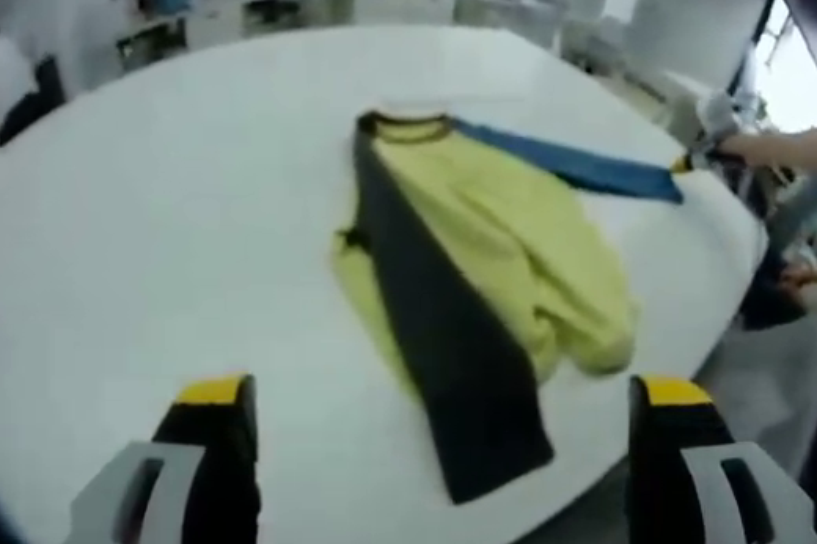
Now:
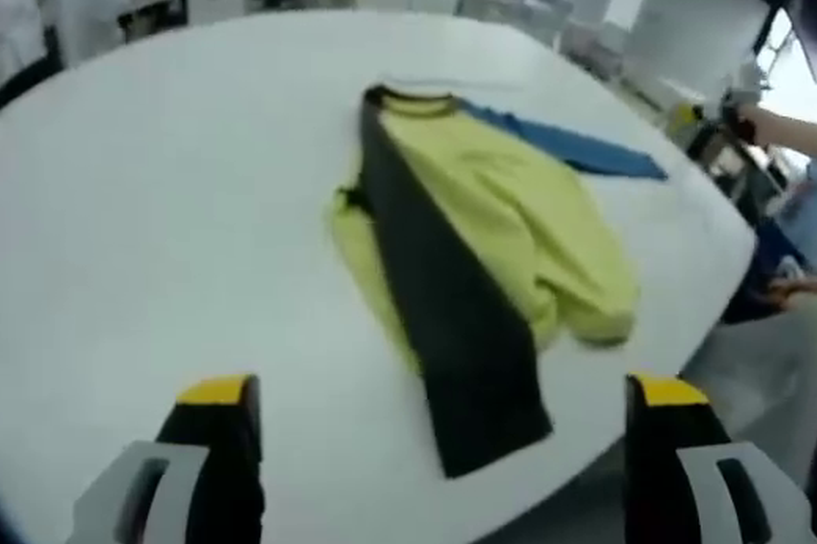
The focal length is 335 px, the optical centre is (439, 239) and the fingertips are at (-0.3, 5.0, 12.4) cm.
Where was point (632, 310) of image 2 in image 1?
[631, 336]
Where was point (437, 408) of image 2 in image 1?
[440, 439]
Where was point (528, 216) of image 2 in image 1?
[525, 242]
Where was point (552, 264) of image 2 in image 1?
[550, 293]
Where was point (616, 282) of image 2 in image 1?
[614, 307]
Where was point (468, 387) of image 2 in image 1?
[471, 416]
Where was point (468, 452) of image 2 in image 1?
[473, 477]
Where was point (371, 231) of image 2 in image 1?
[371, 270]
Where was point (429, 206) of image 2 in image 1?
[426, 237]
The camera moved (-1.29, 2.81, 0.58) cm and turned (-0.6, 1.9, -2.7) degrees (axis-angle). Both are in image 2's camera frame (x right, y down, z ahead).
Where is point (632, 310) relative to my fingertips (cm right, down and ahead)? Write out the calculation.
Match in image 1: (631, 336)
Lens distortion: too large to triangulate
Estimated depth ≈ 28.0 cm
Right of the camera ≈ 18.6 cm
Down from the camera ≈ 6.9 cm
From the fingertips = (right, down, depth) − fingertips = (18.6, 6.9, 28.0) − (-0.3, 5.0, 12.4) = (18.9, 1.9, 15.6) cm
Would closing now pinch that exact spot? no
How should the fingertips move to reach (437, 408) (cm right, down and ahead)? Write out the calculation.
Match in image 1: (440, 439)
Lens distortion: too large to triangulate
Estimated depth ≈ 20.0 cm
Right of the camera ≈ -0.2 cm
Down from the camera ≈ 11.1 cm
From the fingertips = (right, down, depth) − fingertips = (-0.2, 11.1, 20.0) − (-0.3, 5.0, 12.4) = (0.1, 6.1, 7.6) cm
Would closing now pinch that exact spot? no
